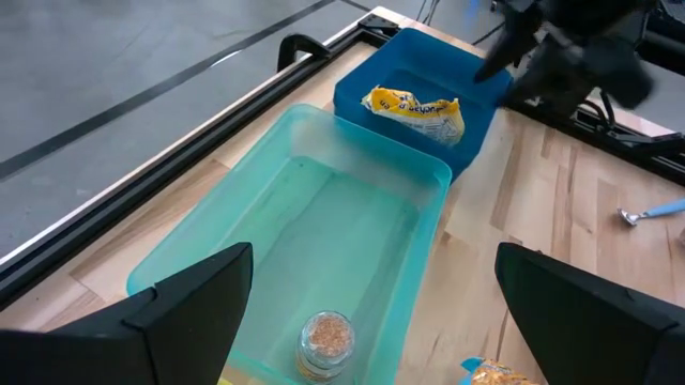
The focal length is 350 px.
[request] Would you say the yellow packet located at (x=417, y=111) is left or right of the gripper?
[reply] Should be right.
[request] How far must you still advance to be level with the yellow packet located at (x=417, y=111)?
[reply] 291 millimeters ahead.
